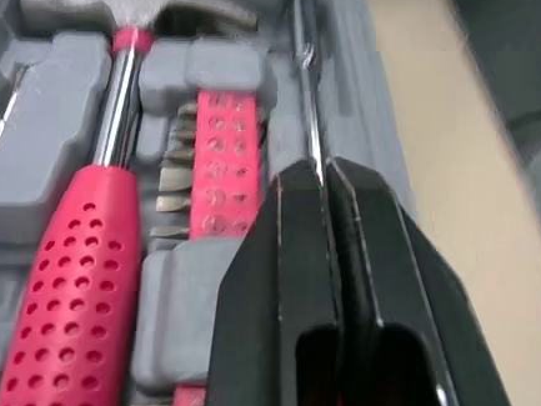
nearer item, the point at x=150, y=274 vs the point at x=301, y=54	The point at x=150, y=274
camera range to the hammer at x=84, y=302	101 mm
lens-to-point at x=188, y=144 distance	132 mm
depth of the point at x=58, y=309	100 mm
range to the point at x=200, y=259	102 mm
